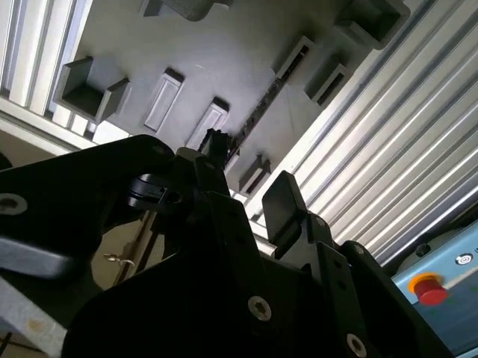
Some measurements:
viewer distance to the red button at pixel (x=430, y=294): 31.2 centimeters.
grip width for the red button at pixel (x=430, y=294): 2.7 centimeters.
